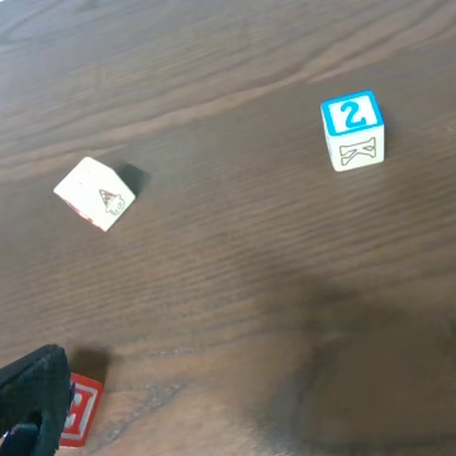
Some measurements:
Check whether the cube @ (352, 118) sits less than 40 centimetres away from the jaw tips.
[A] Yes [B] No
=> [A]
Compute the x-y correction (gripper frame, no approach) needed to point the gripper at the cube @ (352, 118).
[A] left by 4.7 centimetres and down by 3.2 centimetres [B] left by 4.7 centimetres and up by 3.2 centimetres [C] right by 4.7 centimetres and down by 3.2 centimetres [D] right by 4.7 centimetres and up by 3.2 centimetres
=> [D]
